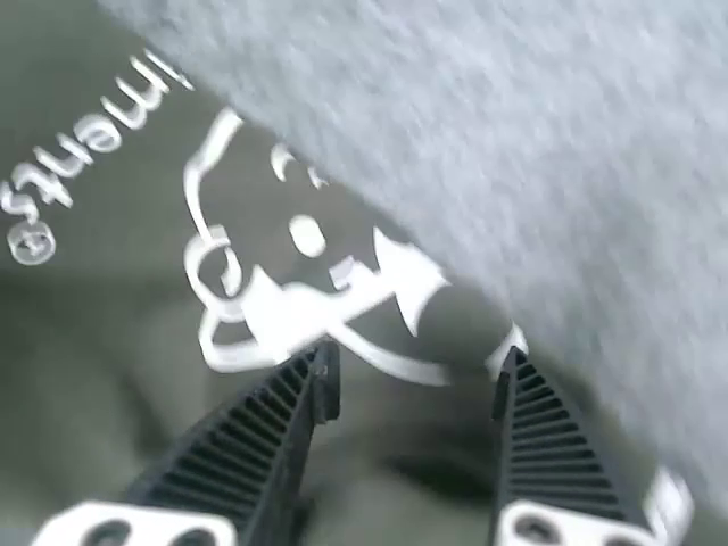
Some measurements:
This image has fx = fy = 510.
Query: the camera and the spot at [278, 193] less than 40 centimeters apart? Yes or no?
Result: yes
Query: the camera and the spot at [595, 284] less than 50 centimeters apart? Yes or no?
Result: yes
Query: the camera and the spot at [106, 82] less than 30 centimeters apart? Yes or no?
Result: yes
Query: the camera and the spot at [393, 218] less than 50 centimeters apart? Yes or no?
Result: yes
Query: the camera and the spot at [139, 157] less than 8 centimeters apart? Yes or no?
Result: no
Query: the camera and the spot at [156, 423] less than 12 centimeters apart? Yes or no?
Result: no
